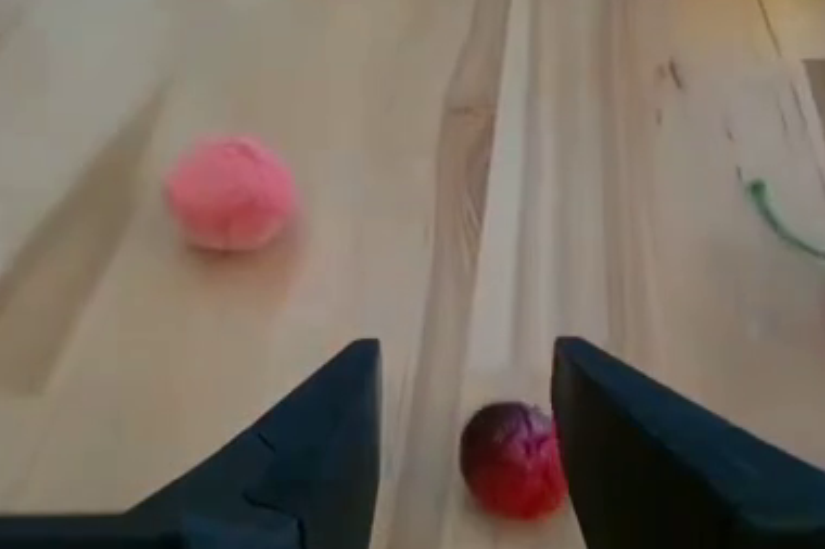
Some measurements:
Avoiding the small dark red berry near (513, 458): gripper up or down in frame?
up

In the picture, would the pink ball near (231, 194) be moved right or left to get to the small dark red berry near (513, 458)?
right

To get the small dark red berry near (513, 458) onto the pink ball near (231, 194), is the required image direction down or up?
up

